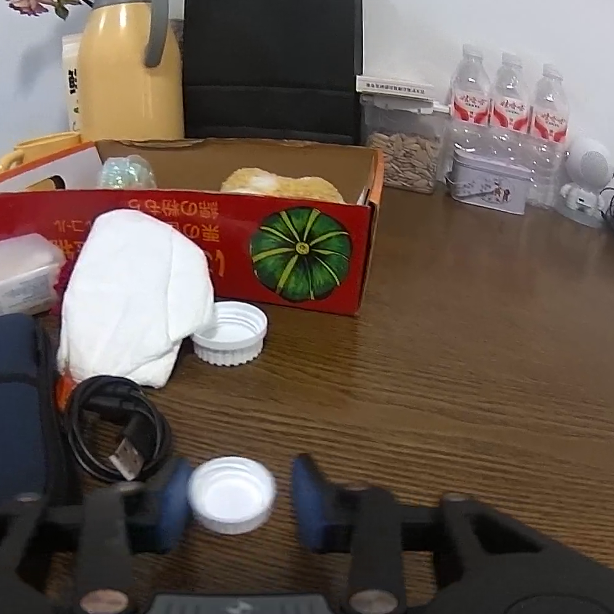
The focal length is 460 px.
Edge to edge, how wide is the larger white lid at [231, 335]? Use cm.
3 cm
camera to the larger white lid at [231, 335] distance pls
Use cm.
23 cm
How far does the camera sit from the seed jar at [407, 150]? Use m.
0.52 m
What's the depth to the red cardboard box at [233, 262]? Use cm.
27 cm
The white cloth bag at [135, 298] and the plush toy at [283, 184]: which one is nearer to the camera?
The white cloth bag
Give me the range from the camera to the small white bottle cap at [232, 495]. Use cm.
13 cm
